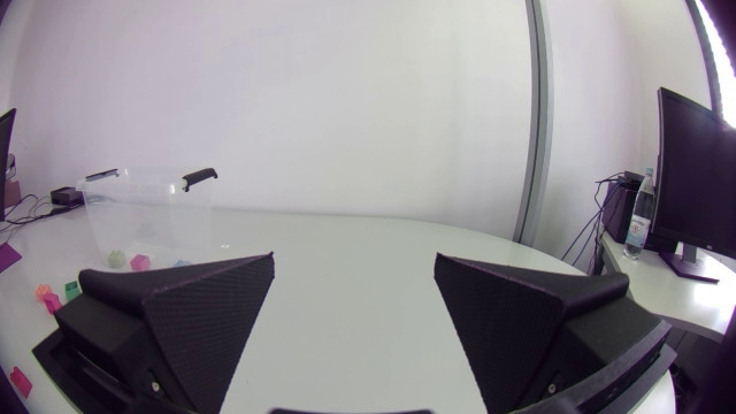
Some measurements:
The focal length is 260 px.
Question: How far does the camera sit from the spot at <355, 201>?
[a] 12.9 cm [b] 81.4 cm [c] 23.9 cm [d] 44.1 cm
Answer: b

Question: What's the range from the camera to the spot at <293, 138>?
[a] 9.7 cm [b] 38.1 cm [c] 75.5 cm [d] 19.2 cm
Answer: c

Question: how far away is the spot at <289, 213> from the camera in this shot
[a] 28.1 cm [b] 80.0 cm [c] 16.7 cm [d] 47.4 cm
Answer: b

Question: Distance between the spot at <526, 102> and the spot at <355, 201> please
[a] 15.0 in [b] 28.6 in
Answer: b

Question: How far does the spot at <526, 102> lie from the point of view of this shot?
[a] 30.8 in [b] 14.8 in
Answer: a

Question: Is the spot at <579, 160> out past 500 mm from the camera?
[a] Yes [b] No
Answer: a

